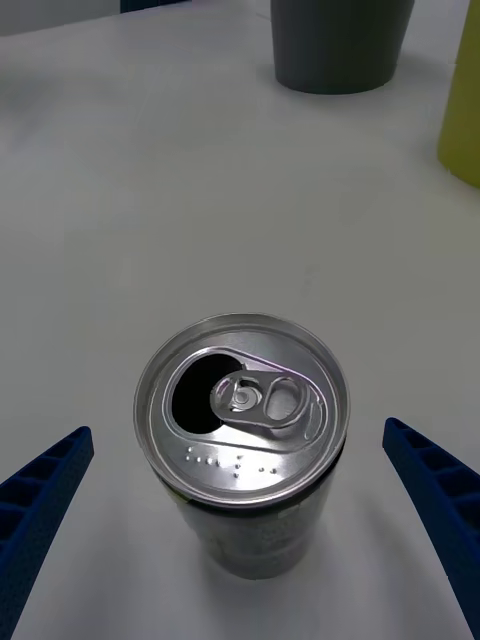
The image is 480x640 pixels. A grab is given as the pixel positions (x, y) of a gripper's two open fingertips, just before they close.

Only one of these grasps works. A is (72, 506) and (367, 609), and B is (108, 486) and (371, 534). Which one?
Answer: B

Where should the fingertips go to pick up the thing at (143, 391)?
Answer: [[118, 456], [371, 427]]

